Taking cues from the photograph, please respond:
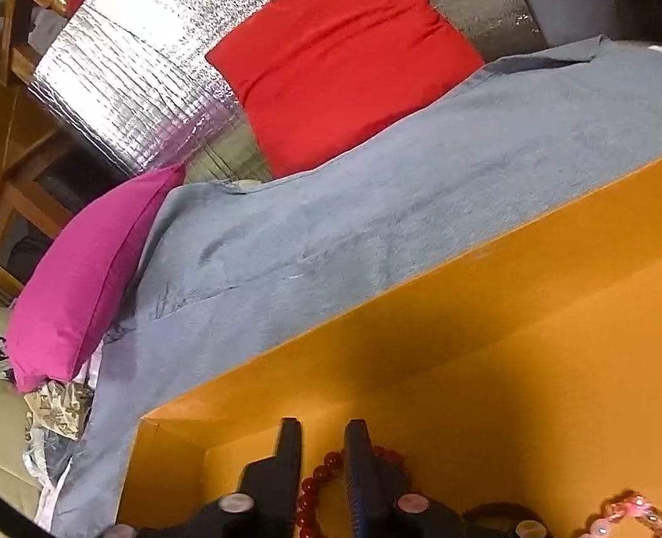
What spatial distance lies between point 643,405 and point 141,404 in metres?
0.462

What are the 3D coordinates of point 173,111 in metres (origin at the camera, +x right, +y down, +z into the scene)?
(-0.354, -0.376, 0.785)

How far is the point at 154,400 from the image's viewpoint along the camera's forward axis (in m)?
0.374

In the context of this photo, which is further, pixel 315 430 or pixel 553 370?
pixel 315 430

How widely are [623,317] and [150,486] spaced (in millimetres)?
296

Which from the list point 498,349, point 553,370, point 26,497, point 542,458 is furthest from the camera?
point 26,497

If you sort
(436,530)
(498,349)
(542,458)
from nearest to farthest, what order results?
(436,530), (542,458), (498,349)

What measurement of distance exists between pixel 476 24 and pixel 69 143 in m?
0.989

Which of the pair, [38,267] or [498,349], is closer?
[498,349]

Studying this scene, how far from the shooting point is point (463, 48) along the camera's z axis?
49.9cm

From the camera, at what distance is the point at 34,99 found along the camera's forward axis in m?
0.731

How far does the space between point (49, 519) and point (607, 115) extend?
898mm

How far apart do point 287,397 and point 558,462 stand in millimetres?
147

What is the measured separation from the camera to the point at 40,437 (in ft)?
1.702

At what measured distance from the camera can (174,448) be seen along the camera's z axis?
23.8cm

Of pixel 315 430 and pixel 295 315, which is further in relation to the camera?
pixel 295 315

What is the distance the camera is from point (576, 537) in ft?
0.304

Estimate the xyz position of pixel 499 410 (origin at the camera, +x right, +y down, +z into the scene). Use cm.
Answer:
(7.7, 6.1, 15.3)

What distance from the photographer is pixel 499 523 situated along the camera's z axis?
0.374 feet

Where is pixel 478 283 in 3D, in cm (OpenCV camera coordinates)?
(6.2, 0.5, 15.4)

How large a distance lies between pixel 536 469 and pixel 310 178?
0.440 m

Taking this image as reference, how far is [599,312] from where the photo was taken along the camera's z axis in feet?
0.492

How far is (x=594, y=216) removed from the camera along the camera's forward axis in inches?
5.11
